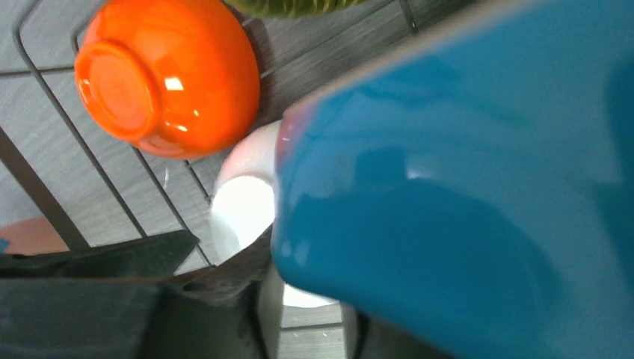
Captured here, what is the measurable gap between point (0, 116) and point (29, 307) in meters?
0.472

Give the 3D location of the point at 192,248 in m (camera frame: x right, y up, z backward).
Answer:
(-0.078, -0.042, -0.198)

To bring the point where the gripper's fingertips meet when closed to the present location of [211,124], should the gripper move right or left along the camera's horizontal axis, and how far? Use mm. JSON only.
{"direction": "left", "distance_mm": 60}

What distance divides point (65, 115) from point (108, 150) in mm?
54

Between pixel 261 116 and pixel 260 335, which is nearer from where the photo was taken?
pixel 260 335

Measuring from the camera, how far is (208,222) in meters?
0.313

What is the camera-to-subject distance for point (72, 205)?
38.7 cm

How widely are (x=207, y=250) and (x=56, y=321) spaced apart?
0.317 meters

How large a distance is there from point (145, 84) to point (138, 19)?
1.28 inches

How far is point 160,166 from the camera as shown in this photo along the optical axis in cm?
30.3

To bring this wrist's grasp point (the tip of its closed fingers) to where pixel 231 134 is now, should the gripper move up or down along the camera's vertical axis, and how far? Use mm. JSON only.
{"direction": "up", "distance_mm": 46}

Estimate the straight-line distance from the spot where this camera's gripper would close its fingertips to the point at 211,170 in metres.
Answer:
0.163

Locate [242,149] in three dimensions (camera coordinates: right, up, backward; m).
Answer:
(-0.042, 0.017, -0.180)

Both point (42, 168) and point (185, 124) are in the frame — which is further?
point (42, 168)

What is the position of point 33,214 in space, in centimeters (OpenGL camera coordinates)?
(-38.2, -4.5, -42.7)

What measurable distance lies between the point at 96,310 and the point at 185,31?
6.44 inches

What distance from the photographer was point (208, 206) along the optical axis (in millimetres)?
304

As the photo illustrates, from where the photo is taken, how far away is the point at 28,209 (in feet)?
1.408

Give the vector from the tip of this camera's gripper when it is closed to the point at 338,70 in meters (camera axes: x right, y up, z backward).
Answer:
(0.016, 0.087, -0.057)

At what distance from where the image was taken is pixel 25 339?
0.030 metres

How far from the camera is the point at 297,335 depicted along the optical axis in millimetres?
342

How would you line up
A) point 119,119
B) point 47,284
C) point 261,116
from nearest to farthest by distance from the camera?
point 47,284 → point 119,119 → point 261,116

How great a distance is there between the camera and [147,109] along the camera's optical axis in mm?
170

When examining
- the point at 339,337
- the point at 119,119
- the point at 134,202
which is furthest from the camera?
the point at 134,202

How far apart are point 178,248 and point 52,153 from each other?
10.96 inches

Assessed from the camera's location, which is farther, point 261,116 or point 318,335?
point 318,335

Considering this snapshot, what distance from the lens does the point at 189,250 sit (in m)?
0.196
